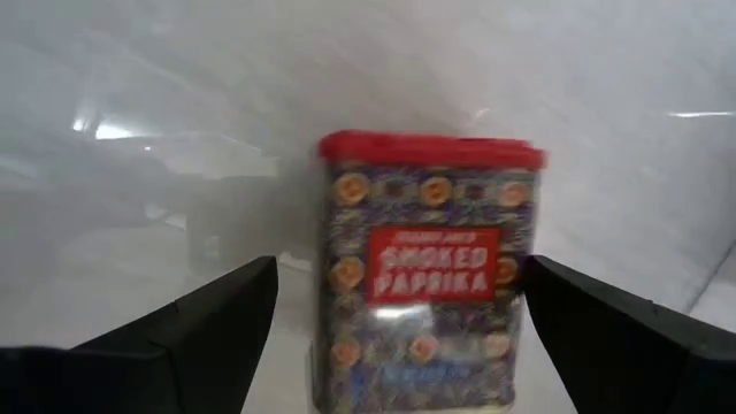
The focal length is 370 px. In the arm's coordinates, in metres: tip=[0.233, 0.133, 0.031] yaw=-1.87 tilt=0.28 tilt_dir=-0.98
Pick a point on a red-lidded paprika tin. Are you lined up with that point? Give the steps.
Red-lidded paprika tin: at (428, 197)
Going straight down, the gripper lands at: (404, 275)
Gap right in the image ≈ 0.003 m
Gap up in the image ≈ 0.024 m
Image right, in the arm's axes = (cos(yaw), sin(yaw)) = (cos(-1.87), sin(-1.87)) = (-0.295, -0.956)
Image up, in the arm's axes = (-sin(yaw), cos(yaw)) = (0.956, -0.295)
Move = gap right · image right + gap up · image up = 0.003 · (-0.295, -0.956) + 0.024 · (0.956, -0.295) = (0.022, -0.010) m
New position = tip + move = (0.233, 0.133) + (0.022, -0.010) = (0.255, 0.123) m
Length of the move = √(0.022² + (-0.010)²) = 0.024 m
Lined up (within 0.02 m)? 0.024 ≥ 0.02, so no
